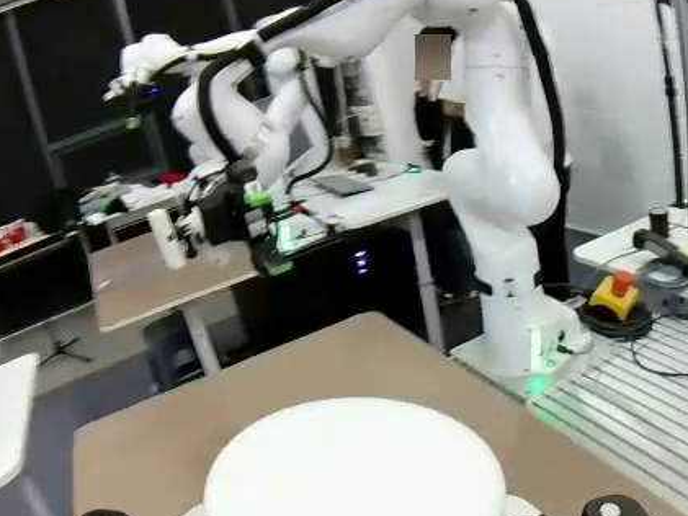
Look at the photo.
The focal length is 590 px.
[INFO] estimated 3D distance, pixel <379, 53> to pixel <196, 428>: 447cm
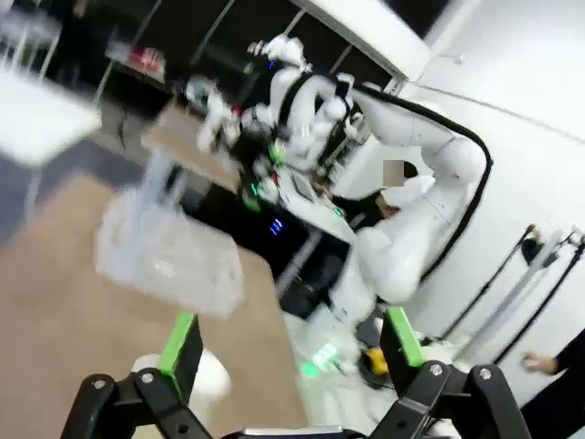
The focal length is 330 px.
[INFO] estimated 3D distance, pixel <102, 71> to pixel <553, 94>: 537cm
